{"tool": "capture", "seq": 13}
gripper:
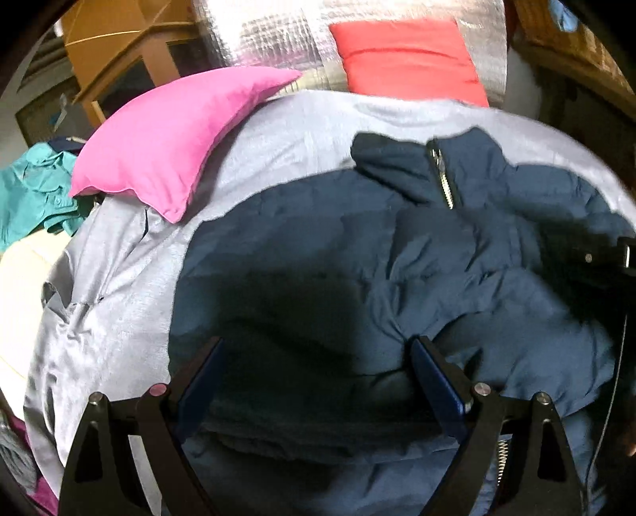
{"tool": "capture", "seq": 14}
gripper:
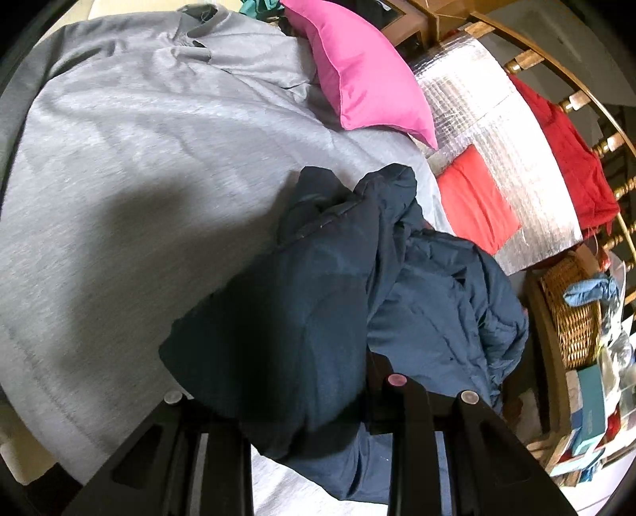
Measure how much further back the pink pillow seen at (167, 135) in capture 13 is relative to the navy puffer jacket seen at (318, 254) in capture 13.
Roughly 80 millimetres farther from the camera.
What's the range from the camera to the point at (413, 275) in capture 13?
It's roughly 126 millimetres from the lens.
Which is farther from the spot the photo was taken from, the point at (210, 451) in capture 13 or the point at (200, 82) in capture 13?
I think the point at (200, 82) in capture 13.
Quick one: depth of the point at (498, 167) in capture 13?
Around 184 millimetres.
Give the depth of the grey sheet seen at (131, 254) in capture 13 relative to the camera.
315 millimetres.
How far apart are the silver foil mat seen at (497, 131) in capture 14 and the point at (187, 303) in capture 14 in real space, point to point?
1092 millimetres or so.
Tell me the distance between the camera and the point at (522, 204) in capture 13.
It's about 164 millimetres away.
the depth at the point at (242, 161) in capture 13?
The depth is 354 millimetres.
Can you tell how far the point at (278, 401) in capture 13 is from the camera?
Looks like 105 millimetres.
